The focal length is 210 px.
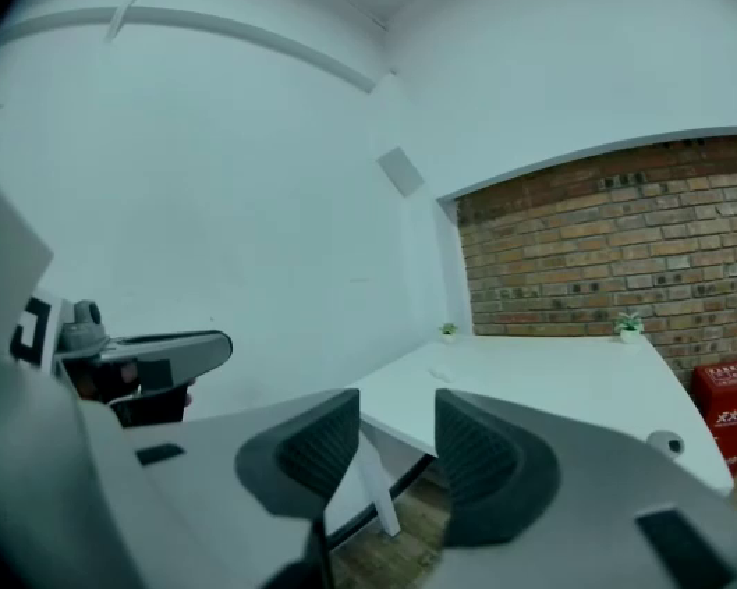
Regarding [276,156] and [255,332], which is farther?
[276,156]

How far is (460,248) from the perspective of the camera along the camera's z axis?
102.3 centimetres

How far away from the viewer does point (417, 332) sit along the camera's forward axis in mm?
990

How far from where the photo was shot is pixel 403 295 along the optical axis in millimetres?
952

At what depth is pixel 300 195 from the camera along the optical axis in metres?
0.67

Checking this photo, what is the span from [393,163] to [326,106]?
0.41m

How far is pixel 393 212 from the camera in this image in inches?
37.84

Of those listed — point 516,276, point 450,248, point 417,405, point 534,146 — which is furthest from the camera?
point 450,248

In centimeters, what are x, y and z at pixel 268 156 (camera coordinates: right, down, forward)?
(-34.5, -45.1, 60.3)

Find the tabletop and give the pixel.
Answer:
(663, 443)

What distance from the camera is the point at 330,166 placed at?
0.76 m

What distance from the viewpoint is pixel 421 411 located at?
17.38 inches

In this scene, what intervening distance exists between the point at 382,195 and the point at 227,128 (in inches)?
26.24

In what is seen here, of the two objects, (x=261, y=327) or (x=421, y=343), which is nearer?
(x=261, y=327)

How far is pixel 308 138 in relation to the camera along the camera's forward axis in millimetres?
697

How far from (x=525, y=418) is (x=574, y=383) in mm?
543

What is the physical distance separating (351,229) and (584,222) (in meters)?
0.96

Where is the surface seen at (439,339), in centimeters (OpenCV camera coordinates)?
(30.9, 19.9, 88.2)
